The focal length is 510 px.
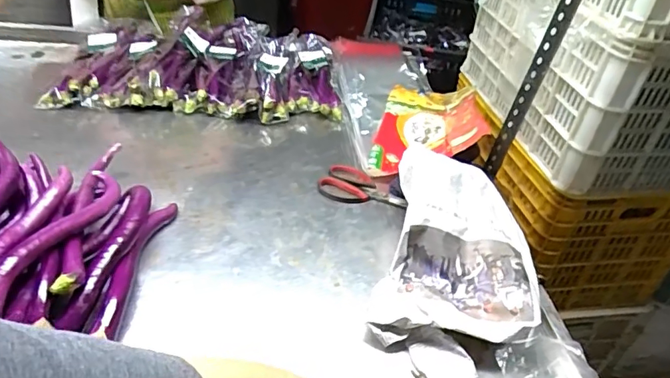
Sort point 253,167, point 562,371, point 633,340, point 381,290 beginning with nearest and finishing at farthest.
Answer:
1. point 562,371
2. point 381,290
3. point 253,167
4. point 633,340

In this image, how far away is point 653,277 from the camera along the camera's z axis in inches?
47.48

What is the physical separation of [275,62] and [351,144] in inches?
11.62

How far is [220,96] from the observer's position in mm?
1145

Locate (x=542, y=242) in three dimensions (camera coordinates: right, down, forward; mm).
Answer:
(443, 114, 1087)

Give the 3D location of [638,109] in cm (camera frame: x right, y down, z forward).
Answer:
(53.6, -14.0, 90.2)

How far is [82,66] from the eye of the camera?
1.15 m

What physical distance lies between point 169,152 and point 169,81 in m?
0.17

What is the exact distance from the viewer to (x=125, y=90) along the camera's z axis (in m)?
1.02

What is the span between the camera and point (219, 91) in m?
1.15

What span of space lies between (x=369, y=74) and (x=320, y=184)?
0.51 m

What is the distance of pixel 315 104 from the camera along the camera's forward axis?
3.646ft

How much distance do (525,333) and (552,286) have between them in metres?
0.60

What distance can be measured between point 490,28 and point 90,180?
989 mm

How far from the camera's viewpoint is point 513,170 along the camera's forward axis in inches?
46.01

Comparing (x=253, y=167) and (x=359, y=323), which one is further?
(x=253, y=167)

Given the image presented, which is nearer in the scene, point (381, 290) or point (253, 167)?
point (381, 290)

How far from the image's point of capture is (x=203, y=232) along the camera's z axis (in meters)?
0.79

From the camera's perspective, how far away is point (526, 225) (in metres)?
1.12

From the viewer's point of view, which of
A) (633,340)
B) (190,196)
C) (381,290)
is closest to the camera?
(381,290)

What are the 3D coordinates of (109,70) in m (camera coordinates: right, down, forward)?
(-0.499, -0.261, 1.128)

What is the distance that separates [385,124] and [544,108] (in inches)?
12.90
